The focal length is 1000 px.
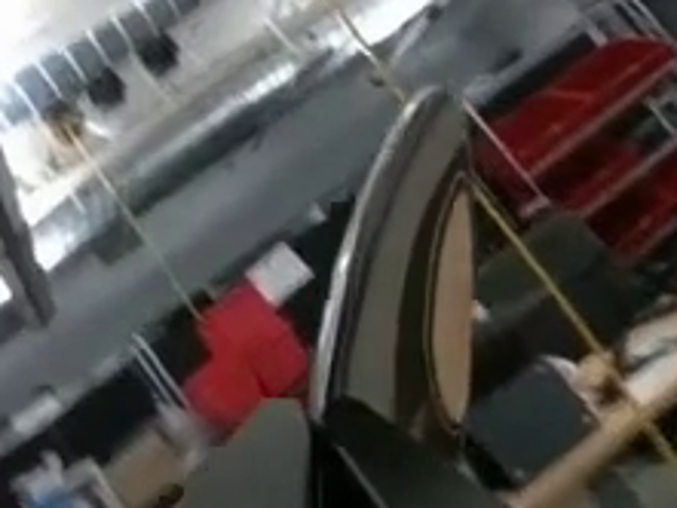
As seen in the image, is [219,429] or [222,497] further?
[219,429]

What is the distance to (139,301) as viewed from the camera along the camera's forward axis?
4.773 meters

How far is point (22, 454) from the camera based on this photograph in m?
4.040

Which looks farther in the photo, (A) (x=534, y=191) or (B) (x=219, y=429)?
(A) (x=534, y=191)

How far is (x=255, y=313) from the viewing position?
2.166 meters

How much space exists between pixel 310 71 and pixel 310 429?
197.63 inches

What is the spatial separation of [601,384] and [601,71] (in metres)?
3.137

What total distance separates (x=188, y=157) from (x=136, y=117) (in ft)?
1.236

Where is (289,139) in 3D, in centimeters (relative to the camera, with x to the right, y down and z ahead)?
(-26.6, -57.9, 503.2)

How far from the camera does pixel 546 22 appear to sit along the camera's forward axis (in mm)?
5314

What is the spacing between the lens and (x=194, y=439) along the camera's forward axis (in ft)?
6.811

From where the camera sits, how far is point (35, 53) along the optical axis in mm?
3784

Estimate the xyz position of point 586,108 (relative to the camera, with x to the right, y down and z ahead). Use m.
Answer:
(1.187, -0.709, 5.038)

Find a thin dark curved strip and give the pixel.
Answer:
[387, 264]

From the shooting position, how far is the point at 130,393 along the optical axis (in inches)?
170.40

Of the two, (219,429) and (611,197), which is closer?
(219,429)

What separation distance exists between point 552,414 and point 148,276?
117.16 inches

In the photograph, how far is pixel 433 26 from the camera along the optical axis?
5.304m
